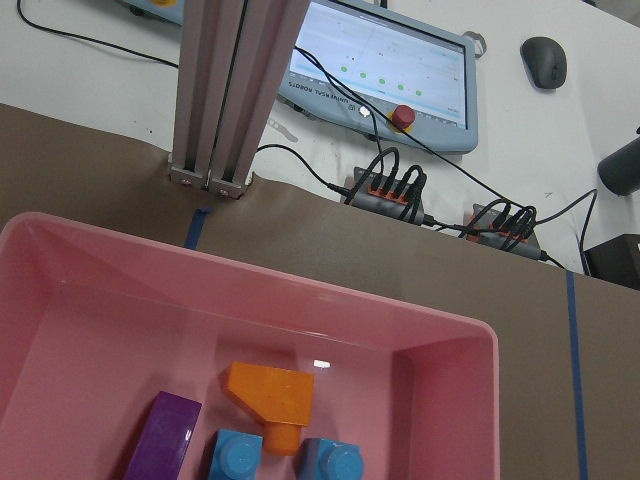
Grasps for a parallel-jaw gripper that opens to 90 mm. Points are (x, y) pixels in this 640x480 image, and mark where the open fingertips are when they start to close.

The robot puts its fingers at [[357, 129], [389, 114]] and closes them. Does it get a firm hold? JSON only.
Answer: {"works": false, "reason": "finger_hits_object"}

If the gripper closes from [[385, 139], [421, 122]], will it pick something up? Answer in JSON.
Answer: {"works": true}

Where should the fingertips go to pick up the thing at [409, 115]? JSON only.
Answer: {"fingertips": [[385, 106], [417, 130]]}

